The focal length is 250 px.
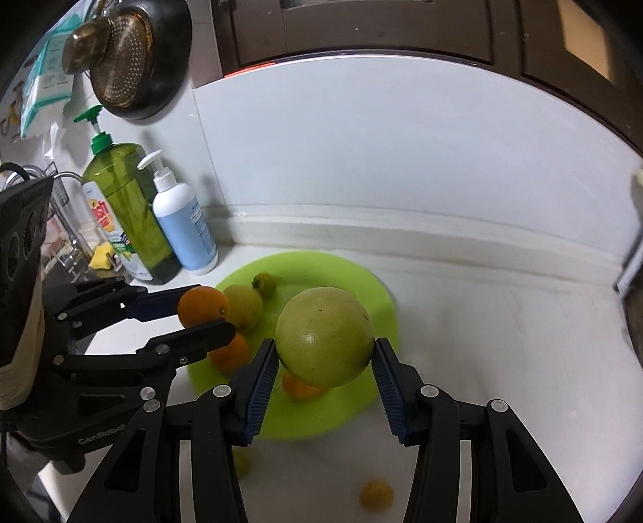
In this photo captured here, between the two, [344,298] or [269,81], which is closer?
[344,298]

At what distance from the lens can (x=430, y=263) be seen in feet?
1.007

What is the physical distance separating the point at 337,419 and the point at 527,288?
0.296 metres

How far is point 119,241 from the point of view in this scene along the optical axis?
0.855ft

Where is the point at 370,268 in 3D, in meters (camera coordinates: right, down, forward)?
(0.059, -0.011, 0.311)

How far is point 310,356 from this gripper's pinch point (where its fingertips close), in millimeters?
31

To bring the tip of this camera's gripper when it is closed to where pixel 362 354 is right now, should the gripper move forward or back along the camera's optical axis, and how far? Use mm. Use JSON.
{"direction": "back", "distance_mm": 25}

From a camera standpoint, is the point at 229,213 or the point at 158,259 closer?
the point at 158,259

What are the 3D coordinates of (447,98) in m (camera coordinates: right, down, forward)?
(0.123, -0.178, 0.177)

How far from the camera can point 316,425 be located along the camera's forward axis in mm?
170

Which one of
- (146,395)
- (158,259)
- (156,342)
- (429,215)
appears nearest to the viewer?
(146,395)

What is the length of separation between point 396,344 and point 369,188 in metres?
0.180

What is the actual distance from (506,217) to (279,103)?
0.305 m

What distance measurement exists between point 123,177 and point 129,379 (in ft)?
0.908

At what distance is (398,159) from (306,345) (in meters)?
0.231

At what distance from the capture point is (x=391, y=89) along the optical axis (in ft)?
0.616

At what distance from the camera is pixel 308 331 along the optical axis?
100 mm

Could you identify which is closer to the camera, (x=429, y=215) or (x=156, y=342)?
(x=156, y=342)

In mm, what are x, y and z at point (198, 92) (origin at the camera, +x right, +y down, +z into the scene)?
(-158, -231, 217)

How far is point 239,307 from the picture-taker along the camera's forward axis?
228 millimetres

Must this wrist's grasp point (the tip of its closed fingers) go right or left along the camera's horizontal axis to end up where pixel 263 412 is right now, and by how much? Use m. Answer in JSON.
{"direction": "left", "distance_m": 0.024}

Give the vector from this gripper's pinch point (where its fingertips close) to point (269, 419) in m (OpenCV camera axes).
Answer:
(-0.047, 0.082, 0.049)

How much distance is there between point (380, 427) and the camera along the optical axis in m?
0.178

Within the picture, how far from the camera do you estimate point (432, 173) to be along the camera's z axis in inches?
9.58

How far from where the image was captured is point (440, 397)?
71 mm

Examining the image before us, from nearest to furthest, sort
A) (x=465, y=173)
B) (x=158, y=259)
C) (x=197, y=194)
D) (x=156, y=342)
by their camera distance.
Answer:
(x=156, y=342)
(x=465, y=173)
(x=158, y=259)
(x=197, y=194)

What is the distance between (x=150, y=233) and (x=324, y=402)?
30.8 cm
